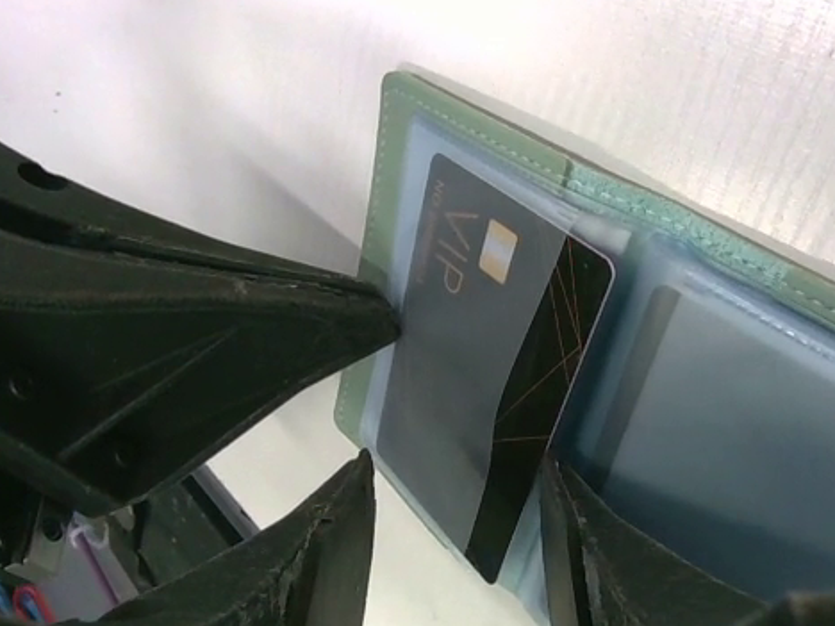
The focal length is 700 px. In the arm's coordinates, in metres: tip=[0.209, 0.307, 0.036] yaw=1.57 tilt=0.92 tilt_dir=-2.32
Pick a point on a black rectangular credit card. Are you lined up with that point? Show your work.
Black rectangular credit card: pixel (493, 339)
Going straight down, the gripper lands at: (496, 458)
Gap right in the picture ≈ 0.000 m
Gap up in the picture ≈ 0.027 m
Picture right, in the arm's axes = (cos(yaw), sin(yaw)) = (cos(1.57), sin(1.57)) = (0.001, 1.000)
Picture up, in the arm's axes = (-sin(yaw), cos(yaw)) = (-1.000, 0.001)
Move = gap right * picture right + gap up * picture up = 0.000 * (0.001, 1.000) + 0.027 * (-1.000, 0.001) = (-0.027, 0.000) m
Target = tip + move = (0.209, 0.307) + (-0.027, 0.000) = (0.182, 0.307) m
Distance to move = sqrt((-0.027)^2 + 0.000^2) = 0.027 m
Lined up (within 0.02 m)? 0.027 >= 0.02, so no
